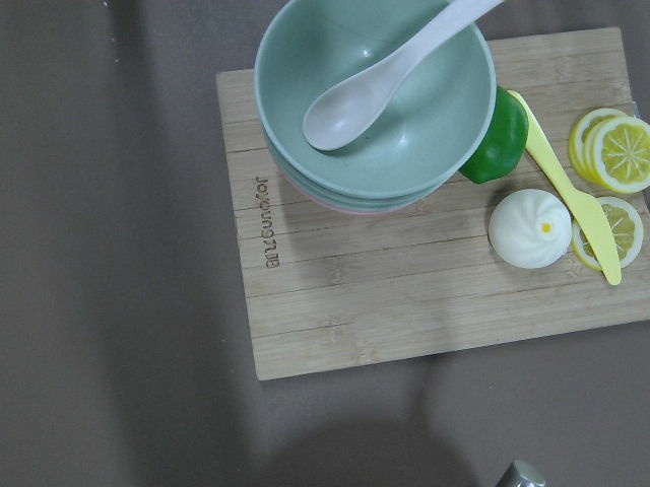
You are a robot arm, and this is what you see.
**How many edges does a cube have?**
A cube has 12 edges.

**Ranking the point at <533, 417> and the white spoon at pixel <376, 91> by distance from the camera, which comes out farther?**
Measured from the camera, the farther of the point at <533, 417> and the white spoon at pixel <376, 91> is the point at <533, 417>.

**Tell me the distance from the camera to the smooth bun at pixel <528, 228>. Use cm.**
The smooth bun at pixel <528, 228> has a depth from the camera of 34.0 cm.

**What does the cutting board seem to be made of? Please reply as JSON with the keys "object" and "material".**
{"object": "cutting board", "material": "wood, possibly bamboo"}

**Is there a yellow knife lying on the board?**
Yes, there is.

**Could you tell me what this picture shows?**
A wooden cutting board on a dark grey surface holds stacked bowls with a white spoon inside, a green pepper-like item, a white bun, a yellow knife and lemon slices.

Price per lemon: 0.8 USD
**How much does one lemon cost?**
0.8 USD

